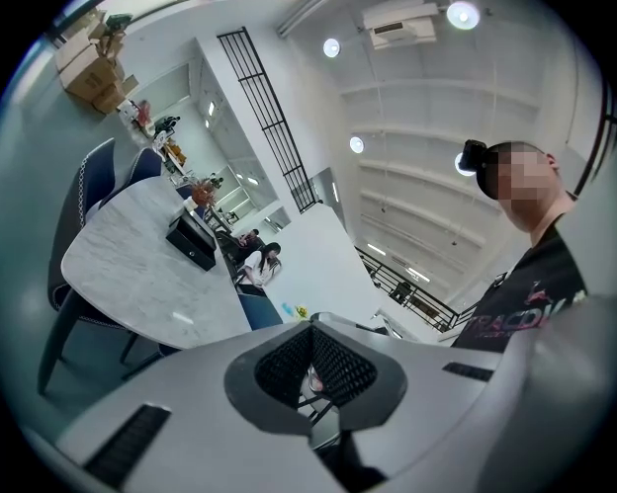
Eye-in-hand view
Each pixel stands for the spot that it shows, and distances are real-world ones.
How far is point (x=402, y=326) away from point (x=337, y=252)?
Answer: about 2.64m
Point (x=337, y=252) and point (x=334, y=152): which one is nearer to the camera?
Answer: point (x=337, y=252)
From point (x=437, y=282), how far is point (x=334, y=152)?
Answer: about 6.62m
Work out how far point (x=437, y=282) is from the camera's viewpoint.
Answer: about 5.11m
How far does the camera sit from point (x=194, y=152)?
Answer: about 4.10m
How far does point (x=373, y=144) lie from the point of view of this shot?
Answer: about 4.16m
